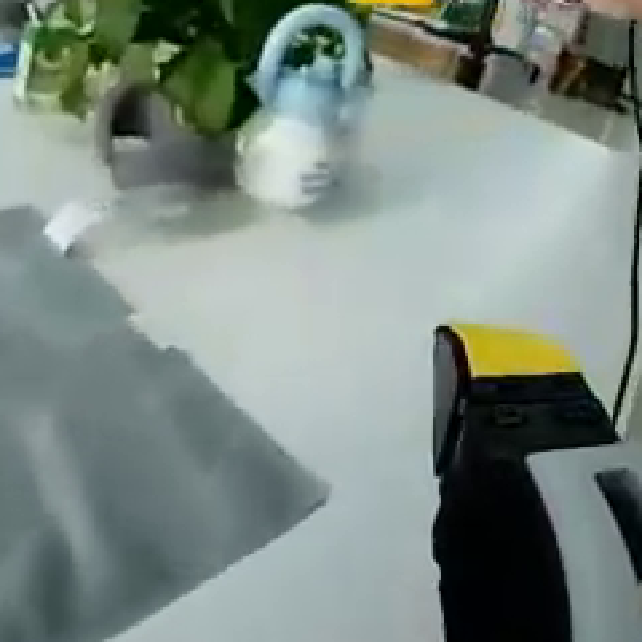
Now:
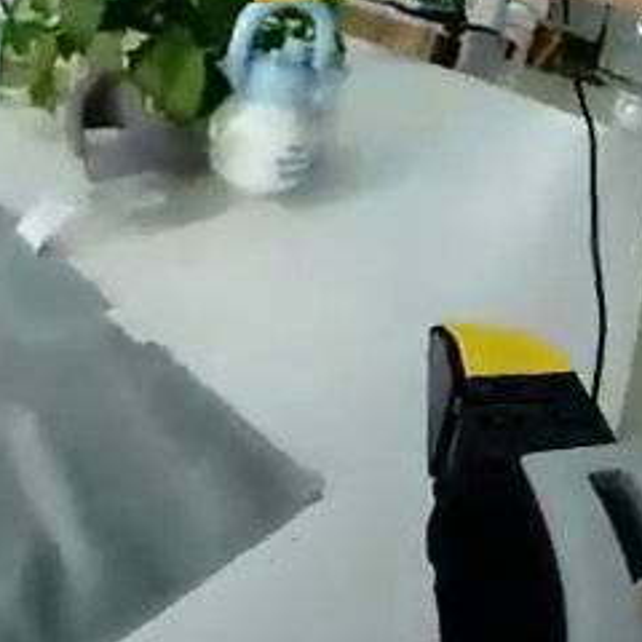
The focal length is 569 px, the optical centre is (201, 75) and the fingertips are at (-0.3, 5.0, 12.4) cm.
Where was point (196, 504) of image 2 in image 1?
[208, 505]
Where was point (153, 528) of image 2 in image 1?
[165, 527]
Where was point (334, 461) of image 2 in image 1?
[342, 469]
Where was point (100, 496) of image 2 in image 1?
[114, 495]
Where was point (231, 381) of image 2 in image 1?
[248, 389]
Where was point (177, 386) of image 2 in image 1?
[195, 391]
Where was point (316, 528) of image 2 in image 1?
[323, 531]
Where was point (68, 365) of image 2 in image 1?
[88, 367]
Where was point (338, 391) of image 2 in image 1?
[350, 402]
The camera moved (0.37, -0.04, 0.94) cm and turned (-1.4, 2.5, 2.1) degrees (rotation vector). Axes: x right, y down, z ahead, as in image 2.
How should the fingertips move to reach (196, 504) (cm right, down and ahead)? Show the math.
In image 1: (208, 505)
Lens distortion: too large to triangulate
Depth ≈ 21.9 cm
Right of the camera ≈ -0.2 cm
Down from the camera ≈ 20.9 cm
Offset = (right, down, depth) − fingertips = (-0.2, 20.9, 21.9) − (-0.3, 5.0, 12.4) = (0.1, 15.9, 9.5) cm
Would the fingertips close on that exact spot? no
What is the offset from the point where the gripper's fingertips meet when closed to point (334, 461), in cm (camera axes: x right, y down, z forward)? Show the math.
In image 1: (342, 469)
Lens distortion: too large to triangulate
Depth ≈ 25.4 cm
Right of the camera ≈ 7.4 cm
Down from the camera ≈ 21.2 cm
Offset = (right, down, depth) − fingertips = (7.4, 21.2, 25.4) − (-0.3, 5.0, 12.4) = (7.7, 16.2, 13.0) cm
Would the fingertips close on that exact spot? no
